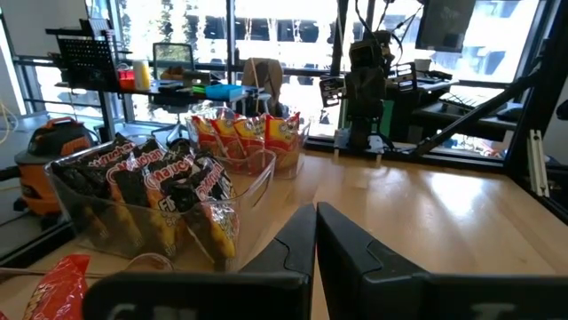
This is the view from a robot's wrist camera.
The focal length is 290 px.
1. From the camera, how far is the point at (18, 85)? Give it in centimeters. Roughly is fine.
About 329 centimeters from the camera.
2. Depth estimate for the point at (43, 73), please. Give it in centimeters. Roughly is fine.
The point at (43, 73) sits about 326 centimeters away.
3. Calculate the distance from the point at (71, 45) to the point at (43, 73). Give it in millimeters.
Somewhere around 1772 millimeters.
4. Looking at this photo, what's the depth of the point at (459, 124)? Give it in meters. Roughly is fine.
It's roughly 0.69 meters from the lens.
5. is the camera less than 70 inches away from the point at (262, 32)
No
